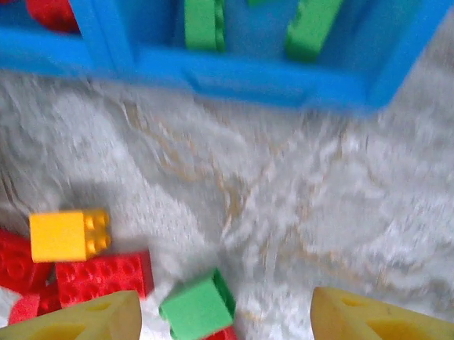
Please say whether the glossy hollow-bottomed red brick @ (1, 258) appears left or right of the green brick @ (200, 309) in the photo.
Left.
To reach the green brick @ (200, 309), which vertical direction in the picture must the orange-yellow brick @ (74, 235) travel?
Down.
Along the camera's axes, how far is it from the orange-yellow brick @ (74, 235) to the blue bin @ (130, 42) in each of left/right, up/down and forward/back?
0.049 m right, then 0.109 m up, then 0.040 m back.
